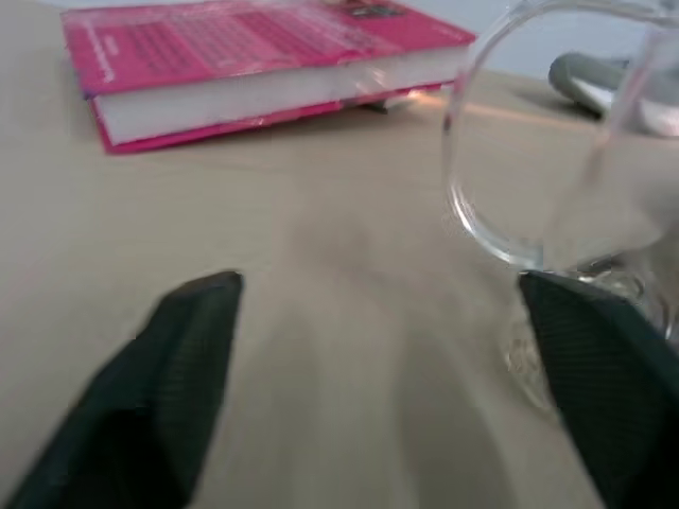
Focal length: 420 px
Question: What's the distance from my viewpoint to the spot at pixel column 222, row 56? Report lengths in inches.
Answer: ~8 inches.

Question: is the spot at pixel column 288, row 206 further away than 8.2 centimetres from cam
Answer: Yep.

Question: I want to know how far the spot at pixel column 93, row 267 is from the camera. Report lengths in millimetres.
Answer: ~128 millimetres.

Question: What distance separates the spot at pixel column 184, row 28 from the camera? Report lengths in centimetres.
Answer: ~25 centimetres.

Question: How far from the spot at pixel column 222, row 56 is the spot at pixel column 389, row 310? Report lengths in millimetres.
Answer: ~161 millimetres.

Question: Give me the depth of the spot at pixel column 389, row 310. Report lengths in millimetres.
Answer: ~134 millimetres.

